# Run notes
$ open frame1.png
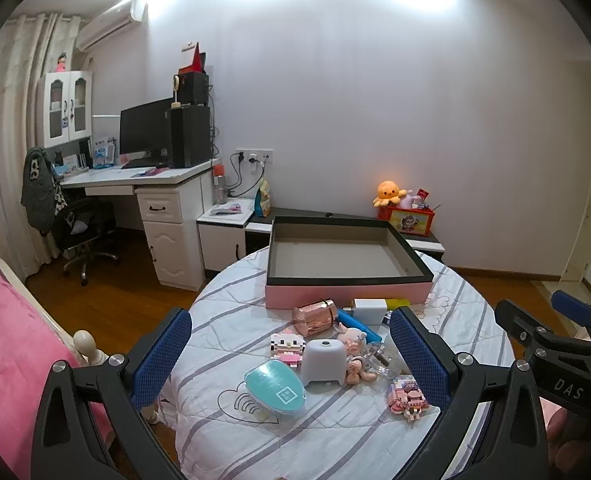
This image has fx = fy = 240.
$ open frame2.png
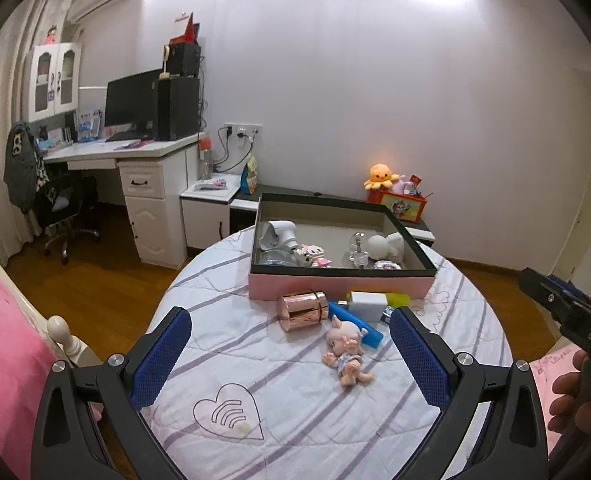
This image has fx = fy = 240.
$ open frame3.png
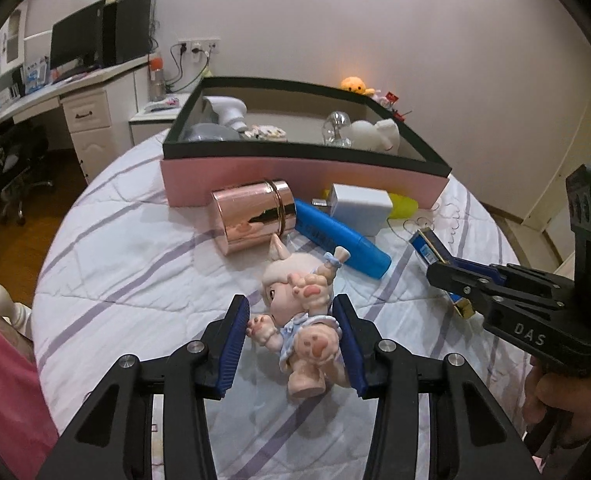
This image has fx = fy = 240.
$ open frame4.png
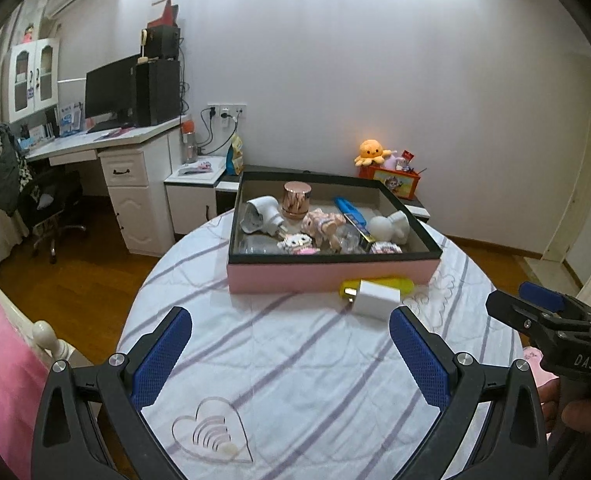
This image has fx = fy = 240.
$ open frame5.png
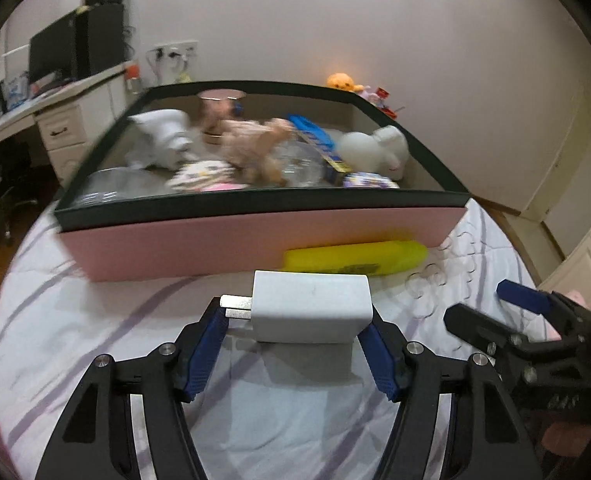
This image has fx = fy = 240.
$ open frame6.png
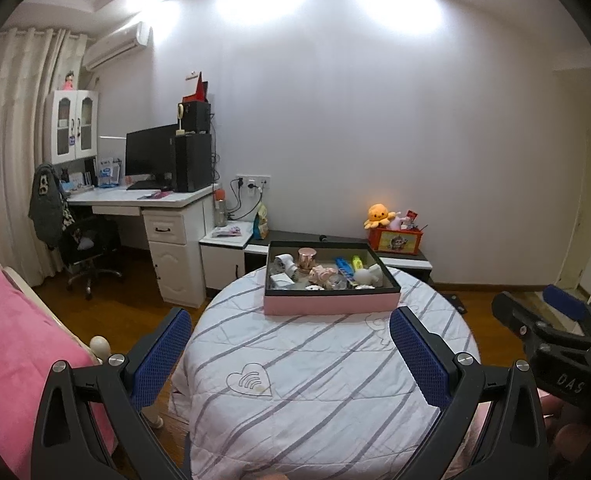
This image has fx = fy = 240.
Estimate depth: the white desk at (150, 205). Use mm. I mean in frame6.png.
1185mm
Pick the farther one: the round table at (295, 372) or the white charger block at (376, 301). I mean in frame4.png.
the white charger block
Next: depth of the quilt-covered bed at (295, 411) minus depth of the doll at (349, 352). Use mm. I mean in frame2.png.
-44mm
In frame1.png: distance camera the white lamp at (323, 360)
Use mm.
238mm
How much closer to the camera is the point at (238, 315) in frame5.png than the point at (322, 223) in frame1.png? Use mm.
446mm
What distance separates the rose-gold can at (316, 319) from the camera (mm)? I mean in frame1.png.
305mm
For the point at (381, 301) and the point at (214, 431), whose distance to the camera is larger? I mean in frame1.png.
the point at (381, 301)
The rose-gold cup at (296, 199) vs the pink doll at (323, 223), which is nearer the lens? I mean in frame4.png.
the pink doll
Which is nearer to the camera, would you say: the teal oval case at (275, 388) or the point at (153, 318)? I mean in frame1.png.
the teal oval case at (275, 388)
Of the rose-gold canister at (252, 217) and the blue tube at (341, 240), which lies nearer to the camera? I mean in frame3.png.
the rose-gold canister
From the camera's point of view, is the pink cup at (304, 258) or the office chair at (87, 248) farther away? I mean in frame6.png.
the office chair
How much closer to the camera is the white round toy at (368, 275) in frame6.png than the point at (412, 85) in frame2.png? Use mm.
571mm
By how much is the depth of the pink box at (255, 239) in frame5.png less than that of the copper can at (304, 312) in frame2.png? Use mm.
147mm
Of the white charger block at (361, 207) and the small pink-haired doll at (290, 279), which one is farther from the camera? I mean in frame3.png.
the white charger block
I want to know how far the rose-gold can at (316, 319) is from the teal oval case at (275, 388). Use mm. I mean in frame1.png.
117mm
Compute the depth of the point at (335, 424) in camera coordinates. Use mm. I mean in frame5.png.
90mm
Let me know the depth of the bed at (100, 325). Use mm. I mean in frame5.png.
95mm
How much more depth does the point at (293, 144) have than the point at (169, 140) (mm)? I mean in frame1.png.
277mm
